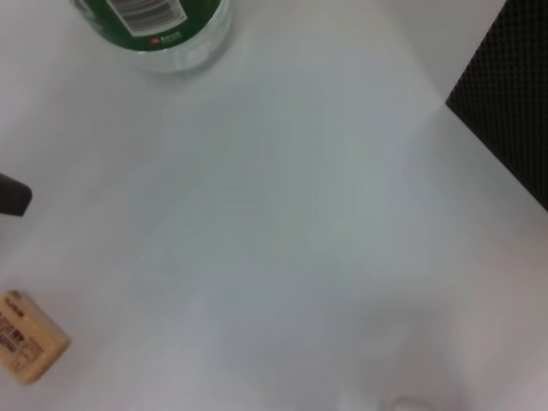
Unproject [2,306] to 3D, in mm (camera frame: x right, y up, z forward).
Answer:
(-110, -39, 207)

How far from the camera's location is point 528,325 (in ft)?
0.65

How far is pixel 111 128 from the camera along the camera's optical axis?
0.748 feet

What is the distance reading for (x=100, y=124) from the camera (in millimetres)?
229

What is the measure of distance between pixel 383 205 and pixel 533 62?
0.259 ft

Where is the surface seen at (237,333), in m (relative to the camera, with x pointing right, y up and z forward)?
(-0.017, -0.051, 0.208)

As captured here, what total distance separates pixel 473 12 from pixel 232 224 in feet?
0.45

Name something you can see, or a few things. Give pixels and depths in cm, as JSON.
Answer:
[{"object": "eraser", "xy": [30, 348], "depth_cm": 20.4}, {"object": "bottle", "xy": [154, 26], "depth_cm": 18.6}]

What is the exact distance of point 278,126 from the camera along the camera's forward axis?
0.22m

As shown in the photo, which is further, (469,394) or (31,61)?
(31,61)

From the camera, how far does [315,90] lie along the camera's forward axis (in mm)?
222

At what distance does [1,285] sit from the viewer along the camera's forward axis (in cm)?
22.0

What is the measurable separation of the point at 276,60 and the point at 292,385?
136mm

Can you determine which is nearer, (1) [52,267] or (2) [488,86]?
(2) [488,86]

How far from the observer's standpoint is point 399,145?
8.46 inches

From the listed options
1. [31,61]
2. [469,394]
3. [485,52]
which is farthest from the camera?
[31,61]

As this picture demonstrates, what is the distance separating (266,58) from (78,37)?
0.285 ft

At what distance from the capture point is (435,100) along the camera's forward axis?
0.22 m
